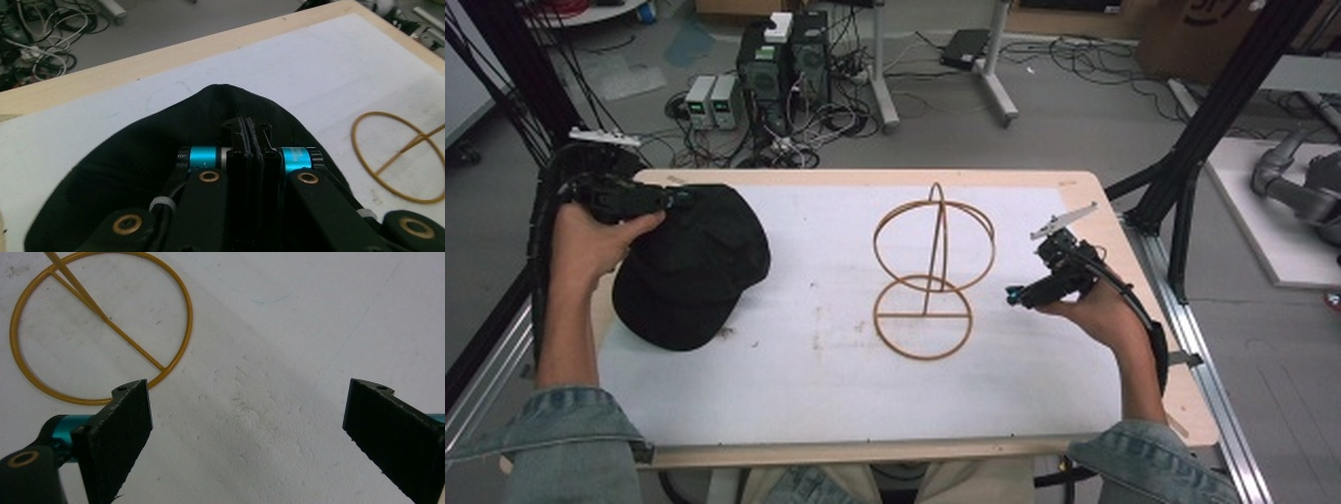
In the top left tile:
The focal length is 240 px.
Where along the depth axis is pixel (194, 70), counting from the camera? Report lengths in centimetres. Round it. 40 cm.
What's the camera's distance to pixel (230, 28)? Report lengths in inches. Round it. 61 in.
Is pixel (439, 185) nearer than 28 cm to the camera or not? Nope.
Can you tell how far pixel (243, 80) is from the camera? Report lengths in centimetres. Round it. 40 cm.
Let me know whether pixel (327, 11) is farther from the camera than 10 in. Yep.
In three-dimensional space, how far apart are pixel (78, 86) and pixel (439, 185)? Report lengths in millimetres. 561 mm.
